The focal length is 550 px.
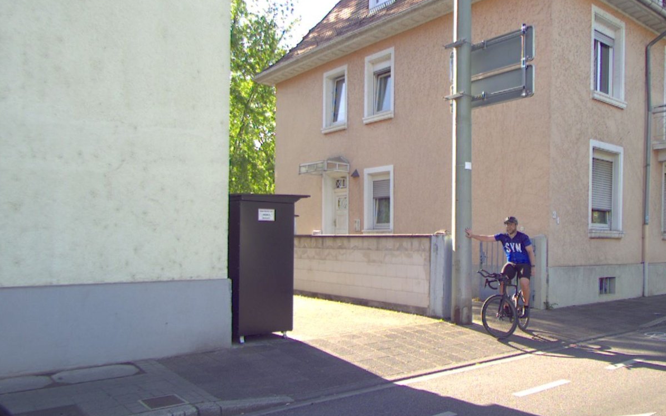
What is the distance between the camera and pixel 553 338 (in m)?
8.57

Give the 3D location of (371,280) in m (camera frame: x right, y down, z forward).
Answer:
(0.79, 1.43, 11.34)

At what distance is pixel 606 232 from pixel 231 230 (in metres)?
9.74

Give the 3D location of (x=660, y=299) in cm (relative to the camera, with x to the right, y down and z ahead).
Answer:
(808, 218, 1312)

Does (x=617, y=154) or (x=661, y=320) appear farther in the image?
(x=617, y=154)

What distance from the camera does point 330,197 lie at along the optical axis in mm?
18685

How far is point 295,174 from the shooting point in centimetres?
2021

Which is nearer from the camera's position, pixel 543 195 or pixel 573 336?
pixel 573 336

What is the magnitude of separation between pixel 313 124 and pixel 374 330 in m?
12.0

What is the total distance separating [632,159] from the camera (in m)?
14.2

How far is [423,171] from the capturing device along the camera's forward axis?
15002 millimetres

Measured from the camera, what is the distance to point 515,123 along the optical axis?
1273 cm

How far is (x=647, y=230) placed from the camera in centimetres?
1465

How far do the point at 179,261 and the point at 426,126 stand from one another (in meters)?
9.58

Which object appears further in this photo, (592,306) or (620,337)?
(592,306)

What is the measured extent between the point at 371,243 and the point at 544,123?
4.68 meters

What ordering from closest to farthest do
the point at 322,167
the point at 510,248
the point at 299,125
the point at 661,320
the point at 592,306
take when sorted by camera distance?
1. the point at 510,248
2. the point at 661,320
3. the point at 592,306
4. the point at 322,167
5. the point at 299,125

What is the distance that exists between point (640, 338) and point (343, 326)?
4809 mm

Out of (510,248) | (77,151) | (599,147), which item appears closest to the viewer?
(77,151)

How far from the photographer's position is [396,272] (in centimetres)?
1076

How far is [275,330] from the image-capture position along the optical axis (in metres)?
8.20

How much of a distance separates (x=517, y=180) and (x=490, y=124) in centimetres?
158

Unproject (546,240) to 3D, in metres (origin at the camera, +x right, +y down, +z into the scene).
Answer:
(4.64, 0.68, 11.72)
